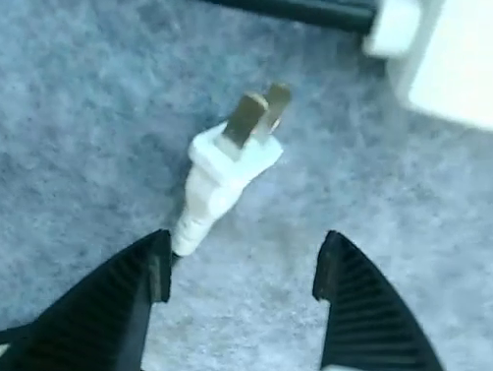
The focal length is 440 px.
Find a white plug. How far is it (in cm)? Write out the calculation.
Location: (230, 166)
Edge pixels: (194, 137), (246, 185)
Apparent span = sqrt((246 - 194)**2 + (185 - 137)**2) = 71 px
Physical span ~ 1.6 cm
Distance from the camera = focal length * physical span / apparent span = 440 * 1.6 / 71 = 9.9 cm
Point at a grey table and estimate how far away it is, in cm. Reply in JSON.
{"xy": [58, 155], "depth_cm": 11.9}
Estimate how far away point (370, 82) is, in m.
0.100
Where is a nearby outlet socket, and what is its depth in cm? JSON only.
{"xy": [462, 36], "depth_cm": 7.6}
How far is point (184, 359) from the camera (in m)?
0.162
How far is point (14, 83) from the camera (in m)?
0.109
